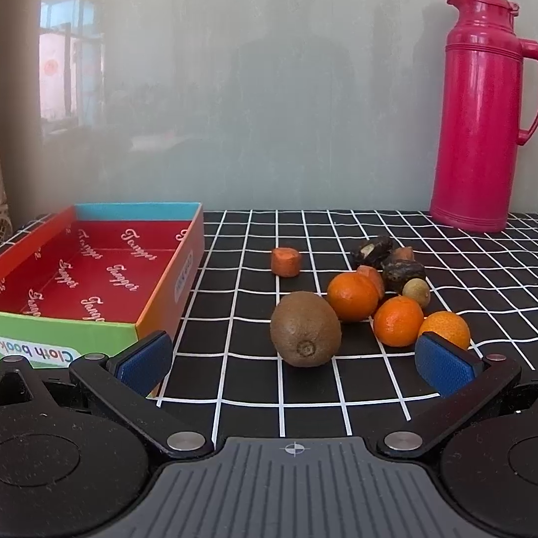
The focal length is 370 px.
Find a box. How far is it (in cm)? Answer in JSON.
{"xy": [101, 277], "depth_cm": 34.5}
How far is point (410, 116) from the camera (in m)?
0.569
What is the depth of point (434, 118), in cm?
57.1
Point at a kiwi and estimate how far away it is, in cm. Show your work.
Position in the image: (304, 326)
Opposite edges: (270, 329), (341, 329)
Apparent span = 341 − 270 = 71 px
Real span ≈ 4.7 cm
Distance from the camera = focal length × real span / apparent span = 370 × 4.7 / 71 = 24.5 cm
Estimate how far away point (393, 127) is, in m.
0.575
